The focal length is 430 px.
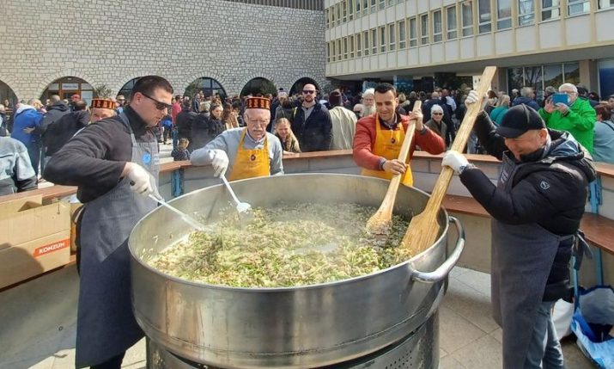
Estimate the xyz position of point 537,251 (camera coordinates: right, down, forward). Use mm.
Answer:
(1122, 326, 2072)

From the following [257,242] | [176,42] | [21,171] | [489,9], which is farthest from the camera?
[176,42]

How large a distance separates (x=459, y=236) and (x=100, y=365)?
1731 millimetres

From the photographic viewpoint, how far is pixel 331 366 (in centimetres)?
140

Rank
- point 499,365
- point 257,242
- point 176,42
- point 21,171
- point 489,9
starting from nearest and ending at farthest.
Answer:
point 257,242
point 499,365
point 21,171
point 489,9
point 176,42

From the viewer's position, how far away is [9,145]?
395 cm

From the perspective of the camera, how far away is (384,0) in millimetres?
28844

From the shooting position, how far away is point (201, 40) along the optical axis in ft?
99.6

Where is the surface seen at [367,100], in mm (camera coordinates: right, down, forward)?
(896, -1237, 6250)

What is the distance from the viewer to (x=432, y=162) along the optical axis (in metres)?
4.29

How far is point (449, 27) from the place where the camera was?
926 inches

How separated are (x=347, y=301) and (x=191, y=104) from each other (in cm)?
1899

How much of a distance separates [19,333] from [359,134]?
2813 millimetres

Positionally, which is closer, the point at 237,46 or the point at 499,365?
the point at 499,365

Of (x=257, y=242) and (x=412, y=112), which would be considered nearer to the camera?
(x=257, y=242)

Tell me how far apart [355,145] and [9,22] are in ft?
96.1

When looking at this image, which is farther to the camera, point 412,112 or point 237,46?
point 237,46

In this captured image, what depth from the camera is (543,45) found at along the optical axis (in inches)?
720

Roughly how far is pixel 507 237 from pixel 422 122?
109 centimetres

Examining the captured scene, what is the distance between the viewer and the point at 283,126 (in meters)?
5.12

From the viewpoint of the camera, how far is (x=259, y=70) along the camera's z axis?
3266 cm

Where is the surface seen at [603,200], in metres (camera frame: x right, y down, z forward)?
(2.25, 0.12, 3.23)

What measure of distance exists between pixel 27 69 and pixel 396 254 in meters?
30.0
